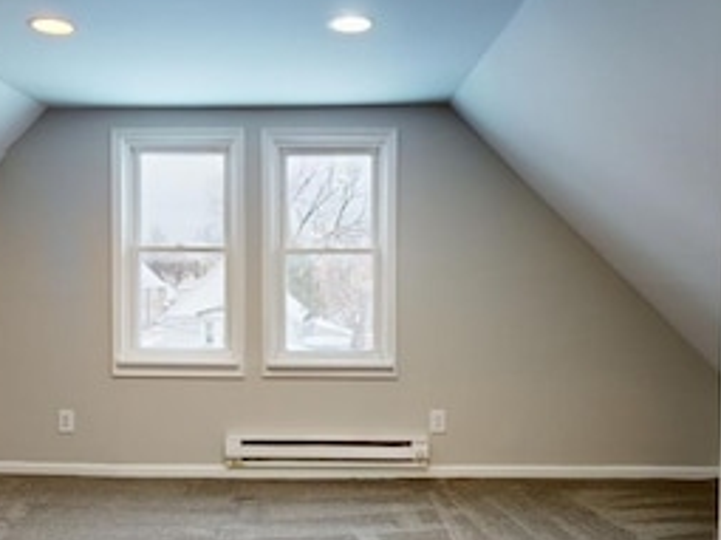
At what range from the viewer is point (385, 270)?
437 cm

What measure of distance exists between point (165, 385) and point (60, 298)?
79cm

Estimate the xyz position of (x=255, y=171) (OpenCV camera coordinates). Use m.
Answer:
(-0.62, -0.57, 4.33)

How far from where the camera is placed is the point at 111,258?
4.29 m

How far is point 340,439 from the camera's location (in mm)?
4286

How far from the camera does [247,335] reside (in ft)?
14.2

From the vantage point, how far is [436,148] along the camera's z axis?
4.34m

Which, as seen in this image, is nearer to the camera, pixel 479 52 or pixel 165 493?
pixel 479 52

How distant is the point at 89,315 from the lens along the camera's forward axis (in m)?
4.28

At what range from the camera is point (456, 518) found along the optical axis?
367 cm

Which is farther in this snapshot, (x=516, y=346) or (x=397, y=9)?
(x=516, y=346)

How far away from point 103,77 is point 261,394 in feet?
6.31

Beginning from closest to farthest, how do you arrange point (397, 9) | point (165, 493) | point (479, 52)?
point (397, 9)
point (479, 52)
point (165, 493)

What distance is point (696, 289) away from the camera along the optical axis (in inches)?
136

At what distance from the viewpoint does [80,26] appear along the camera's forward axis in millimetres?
2751

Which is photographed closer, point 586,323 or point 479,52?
point 479,52

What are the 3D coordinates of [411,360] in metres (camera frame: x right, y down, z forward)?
(0.28, 0.52, 4.34)

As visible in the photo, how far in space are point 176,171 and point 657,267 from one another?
2671 millimetres

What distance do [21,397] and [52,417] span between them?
21cm

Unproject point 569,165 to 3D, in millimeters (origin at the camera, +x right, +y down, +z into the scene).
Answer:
(946, -476, 3529)

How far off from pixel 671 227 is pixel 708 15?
4.35ft

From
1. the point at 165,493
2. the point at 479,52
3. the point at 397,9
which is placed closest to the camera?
the point at 397,9

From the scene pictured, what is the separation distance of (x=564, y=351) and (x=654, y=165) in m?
1.78
